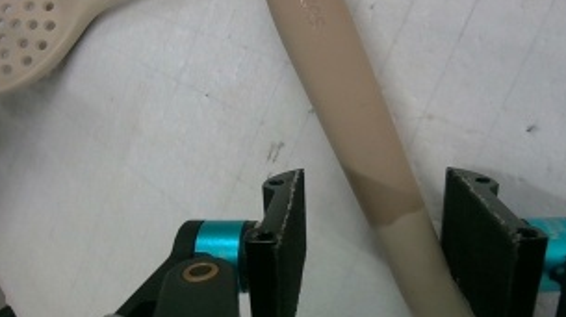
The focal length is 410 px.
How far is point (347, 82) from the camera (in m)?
0.111
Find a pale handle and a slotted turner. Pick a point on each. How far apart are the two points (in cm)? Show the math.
Pale handle: pixel (308, 6), depth: about 12.4 cm
Slotted turner: pixel (17, 13), depth: about 24.7 cm
Gap across the image: about 19.4 cm
Depth gap = 24.7 - 12.4 = 12.3 cm
Total distance = sqrt(gap across the image^2 + depth gap^2) = sqrt(19.4^2 + 12.3^2) = 23.0 cm
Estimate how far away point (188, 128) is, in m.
0.174
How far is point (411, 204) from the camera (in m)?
0.091
